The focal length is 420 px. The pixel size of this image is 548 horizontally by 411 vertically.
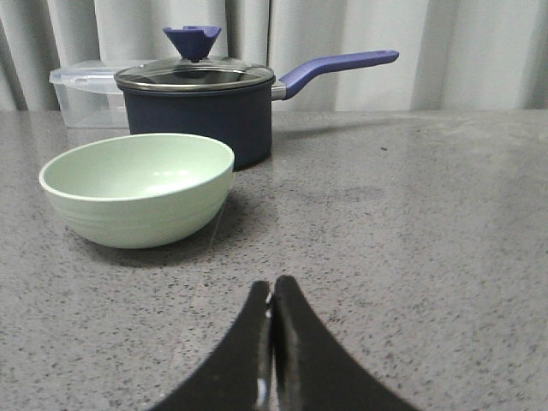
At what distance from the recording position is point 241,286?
0.264 metres

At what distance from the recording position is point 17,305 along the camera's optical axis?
9.93 inches

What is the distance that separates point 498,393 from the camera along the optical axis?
18.9cm

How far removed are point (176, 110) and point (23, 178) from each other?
7.08 inches

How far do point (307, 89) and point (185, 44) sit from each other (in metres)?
0.278

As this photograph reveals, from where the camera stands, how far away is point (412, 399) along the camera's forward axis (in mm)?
188

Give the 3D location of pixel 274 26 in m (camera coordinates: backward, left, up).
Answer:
(-0.618, -0.005, 0.247)

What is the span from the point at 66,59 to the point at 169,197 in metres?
0.552

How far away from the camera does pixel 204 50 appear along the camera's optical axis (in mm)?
453

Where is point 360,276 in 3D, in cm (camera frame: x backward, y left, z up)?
(-27.1, -5.7, -5.2)

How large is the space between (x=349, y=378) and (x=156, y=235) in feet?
0.743

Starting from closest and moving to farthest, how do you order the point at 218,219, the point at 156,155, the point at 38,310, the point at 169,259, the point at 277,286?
the point at 277,286 < the point at 38,310 < the point at 169,259 < the point at 218,219 < the point at 156,155

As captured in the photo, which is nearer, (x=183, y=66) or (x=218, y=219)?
(x=218, y=219)

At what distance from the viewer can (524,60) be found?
630mm

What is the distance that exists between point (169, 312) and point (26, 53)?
0.626 metres

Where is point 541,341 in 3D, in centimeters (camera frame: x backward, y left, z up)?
(-21.7, -13.8, -7.5)

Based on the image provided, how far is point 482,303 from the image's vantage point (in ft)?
0.804

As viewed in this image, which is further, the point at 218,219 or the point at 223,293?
the point at 218,219

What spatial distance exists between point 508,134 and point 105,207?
50.9 cm

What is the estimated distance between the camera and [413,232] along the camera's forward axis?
1.053 feet

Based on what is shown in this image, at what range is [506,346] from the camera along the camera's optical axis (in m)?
0.215

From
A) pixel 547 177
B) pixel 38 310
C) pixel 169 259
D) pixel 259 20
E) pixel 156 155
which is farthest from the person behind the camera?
pixel 259 20

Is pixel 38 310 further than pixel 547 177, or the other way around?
pixel 547 177
